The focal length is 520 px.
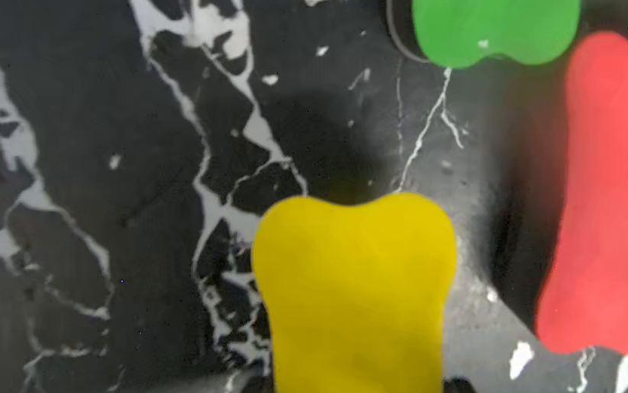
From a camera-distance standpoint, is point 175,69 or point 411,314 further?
point 175,69

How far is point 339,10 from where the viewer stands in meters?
0.12

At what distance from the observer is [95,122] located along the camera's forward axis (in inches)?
4.67

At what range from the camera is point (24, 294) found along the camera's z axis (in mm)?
127

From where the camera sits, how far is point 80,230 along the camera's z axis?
125mm

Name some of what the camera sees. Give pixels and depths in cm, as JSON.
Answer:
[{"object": "yellow whiteboard eraser", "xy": [358, 302], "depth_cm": 9.1}]

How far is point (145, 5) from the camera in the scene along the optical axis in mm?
113

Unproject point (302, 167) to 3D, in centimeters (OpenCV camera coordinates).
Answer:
(-0.2, -0.7, 12.5)

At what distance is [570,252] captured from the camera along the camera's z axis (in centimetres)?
11.6

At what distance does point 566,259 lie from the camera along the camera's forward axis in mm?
117

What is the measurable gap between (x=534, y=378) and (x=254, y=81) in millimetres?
108

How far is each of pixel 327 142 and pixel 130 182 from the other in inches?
1.80

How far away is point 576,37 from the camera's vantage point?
0.12 meters

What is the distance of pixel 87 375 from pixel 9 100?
0.06m

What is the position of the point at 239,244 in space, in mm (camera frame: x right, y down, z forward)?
(-17, 10, 129)

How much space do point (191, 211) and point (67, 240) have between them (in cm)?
2.7

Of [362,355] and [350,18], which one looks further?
[350,18]
